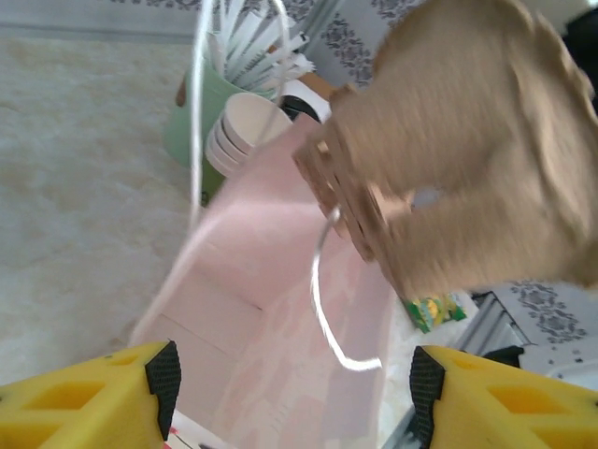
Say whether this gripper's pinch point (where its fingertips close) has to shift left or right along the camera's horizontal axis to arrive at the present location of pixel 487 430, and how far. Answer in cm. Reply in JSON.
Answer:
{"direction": "right", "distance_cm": 3.2}

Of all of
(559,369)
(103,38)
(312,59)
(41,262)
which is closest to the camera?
(41,262)

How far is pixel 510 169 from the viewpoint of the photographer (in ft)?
0.26

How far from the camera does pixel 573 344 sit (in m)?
0.42

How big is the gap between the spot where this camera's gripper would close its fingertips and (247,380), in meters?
0.31

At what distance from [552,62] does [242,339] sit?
16.40 inches

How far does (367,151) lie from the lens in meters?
0.09

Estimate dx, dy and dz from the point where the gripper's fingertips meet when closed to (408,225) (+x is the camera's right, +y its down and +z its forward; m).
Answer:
(0.029, -0.035, 0.002)

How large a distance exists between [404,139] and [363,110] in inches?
0.53

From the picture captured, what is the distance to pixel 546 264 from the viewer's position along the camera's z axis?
0.08 m

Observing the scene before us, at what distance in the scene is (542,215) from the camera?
7.9 centimetres

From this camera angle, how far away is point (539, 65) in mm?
77

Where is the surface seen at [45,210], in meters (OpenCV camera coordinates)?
(-0.268, -0.018, 0.393)

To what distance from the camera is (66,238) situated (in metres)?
0.39

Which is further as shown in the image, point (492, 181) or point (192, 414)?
point (192, 414)

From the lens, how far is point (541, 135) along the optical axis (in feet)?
0.25

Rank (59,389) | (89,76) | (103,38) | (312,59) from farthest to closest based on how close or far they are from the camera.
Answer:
(312,59)
(103,38)
(89,76)
(59,389)

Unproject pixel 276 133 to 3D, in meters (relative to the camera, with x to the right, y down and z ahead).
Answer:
(-0.019, -0.108, 0.423)

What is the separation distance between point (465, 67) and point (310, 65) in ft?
1.26

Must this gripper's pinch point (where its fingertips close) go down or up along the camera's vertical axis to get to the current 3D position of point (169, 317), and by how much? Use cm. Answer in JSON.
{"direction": "down", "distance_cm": 6.5}

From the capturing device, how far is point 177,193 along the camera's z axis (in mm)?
494

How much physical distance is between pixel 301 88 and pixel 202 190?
37.9cm

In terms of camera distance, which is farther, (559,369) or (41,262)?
(559,369)

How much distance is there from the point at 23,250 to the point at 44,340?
94mm

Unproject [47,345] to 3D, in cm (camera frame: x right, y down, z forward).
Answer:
(-22.7, 10.9, 33.7)
